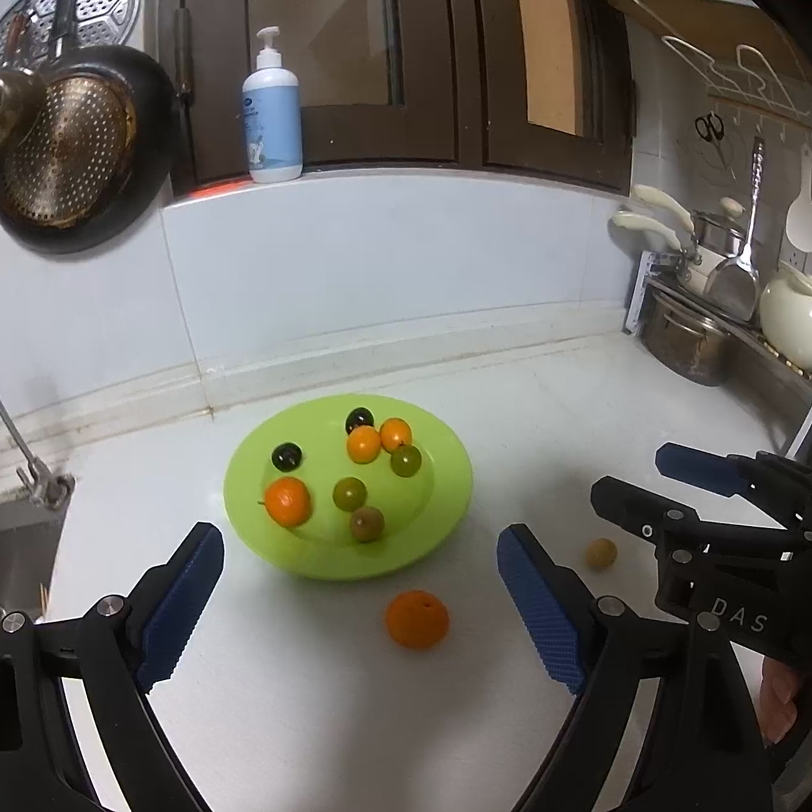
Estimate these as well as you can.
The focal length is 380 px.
If one arm comes in from the left edge of the photo and another from the right, which arm is nearer to the soap pump bottle near (272, 124), left or right?
Answer: left
Once the image is turned upside down by a half-turn rotation, is the orange near (415, 615) on the right or left of the soap pump bottle near (272, 124)?
Answer: left
When packing a bag, which of the green plate near (421, 508) or the orange near (415, 615) is the less bulky item to fit in?
Answer: the orange
